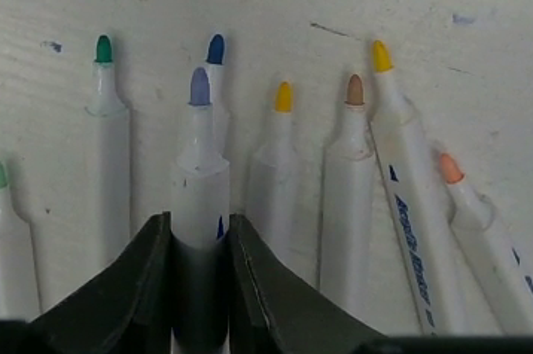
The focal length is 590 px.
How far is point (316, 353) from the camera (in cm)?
6.8
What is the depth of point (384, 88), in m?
0.149
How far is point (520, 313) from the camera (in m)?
0.164
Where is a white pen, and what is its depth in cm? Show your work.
Pixel: (517, 304)
Opposite edges: (468, 261), (512, 238)
Span in the image = sqrt((512 - 468)**2 + (261 - 238)**2) = 50 px
Actual span ~ 1.3 cm
Depth = focal length * actual span / span in the image = 590 * 1.3 / 50 = 15.3 cm
